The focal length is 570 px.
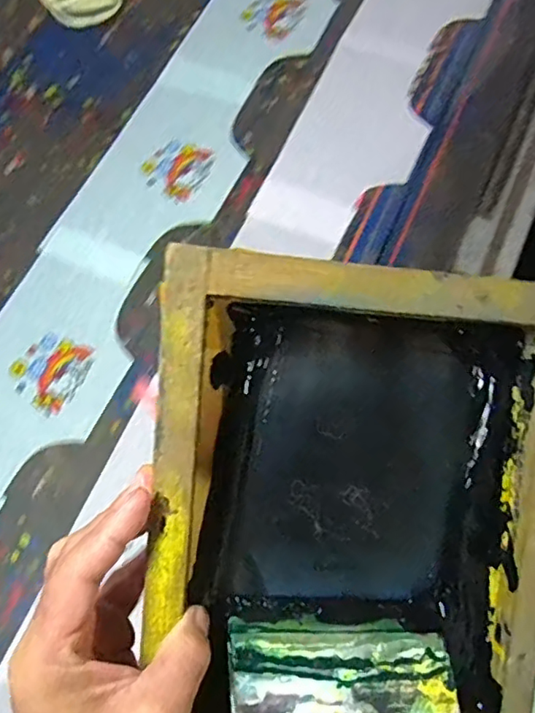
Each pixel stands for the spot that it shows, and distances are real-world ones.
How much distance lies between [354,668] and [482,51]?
0.775 metres

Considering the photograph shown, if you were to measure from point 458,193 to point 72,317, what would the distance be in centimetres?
46.5

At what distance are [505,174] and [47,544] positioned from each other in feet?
2.092

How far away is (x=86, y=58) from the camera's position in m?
0.793

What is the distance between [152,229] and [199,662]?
0.513 metres

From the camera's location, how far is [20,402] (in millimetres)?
591

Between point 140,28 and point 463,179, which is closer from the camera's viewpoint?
point 463,179

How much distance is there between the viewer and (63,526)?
1.770ft

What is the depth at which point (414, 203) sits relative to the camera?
27.05 inches

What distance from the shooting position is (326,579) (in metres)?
0.333

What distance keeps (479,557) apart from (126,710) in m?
0.220

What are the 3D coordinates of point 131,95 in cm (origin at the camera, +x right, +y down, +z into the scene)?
(-17.4, -32.8, 76.6)

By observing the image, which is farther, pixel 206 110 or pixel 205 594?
pixel 206 110

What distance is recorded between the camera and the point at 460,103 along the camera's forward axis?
75.1cm

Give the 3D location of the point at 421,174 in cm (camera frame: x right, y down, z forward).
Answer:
(18.0, -20.8, 69.8)

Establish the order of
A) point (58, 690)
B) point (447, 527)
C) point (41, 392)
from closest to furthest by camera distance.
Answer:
point (58, 690)
point (447, 527)
point (41, 392)

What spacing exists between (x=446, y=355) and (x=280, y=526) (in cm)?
14.1

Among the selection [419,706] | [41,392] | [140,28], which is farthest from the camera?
[140,28]

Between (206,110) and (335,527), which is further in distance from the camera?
(206,110)

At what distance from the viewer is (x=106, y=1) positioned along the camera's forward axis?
32.61 inches

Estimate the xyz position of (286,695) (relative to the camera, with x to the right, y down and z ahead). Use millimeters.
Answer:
(10, 183, 293)

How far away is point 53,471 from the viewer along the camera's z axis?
1.838ft

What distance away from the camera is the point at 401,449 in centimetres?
34.0
